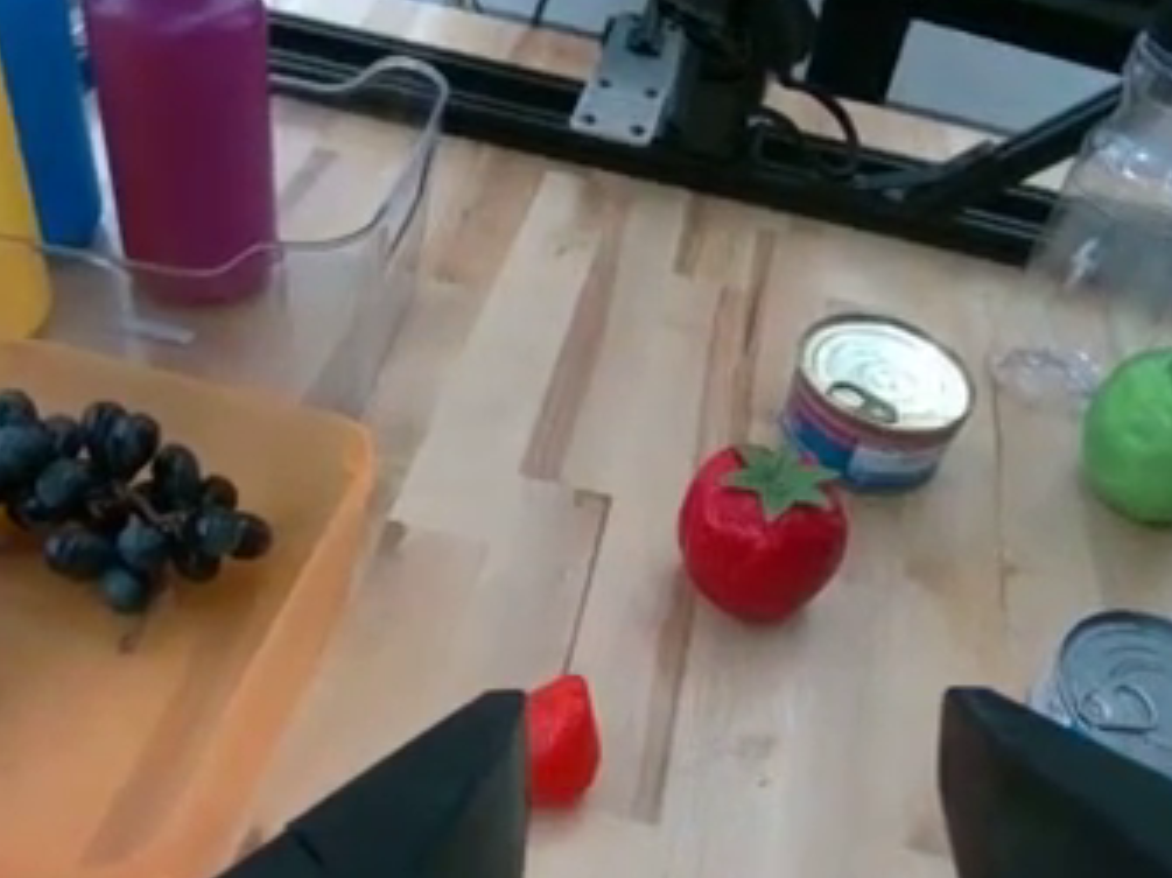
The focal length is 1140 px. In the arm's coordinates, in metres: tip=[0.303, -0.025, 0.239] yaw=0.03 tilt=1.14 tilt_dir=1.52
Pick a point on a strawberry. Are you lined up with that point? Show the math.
Strawberry: pixel (561, 739)
Where the gripper would land if it went straight down: below the image
Gap right in the image ≈ 0.000 m
Gap up in the image ≈ 0.148 m
Image right, in the arm's axes = (cos(yaw), sin(yaw)) = (cos(0.03), sin(0.03)) = (1.000, 0.030)
Image up, in the arm's axes = (-sin(yaw), cos(yaw)) = (-0.030, 1.000)
Move = gap right * image right + gap up * image up = 0.000 * (1.000, 0.030) + 0.148 * (-0.030, 1.000) = (-0.004, 0.148) m
New position = tip + move = (0.303, -0.025) + (-0.004, 0.148) = (0.299, 0.123) m
Length of the move = sqrt((-0.004)^2 + 0.148^2) = 0.148 m
Lined up (within 0.02 m)? 0.148 >= 0.02, so no
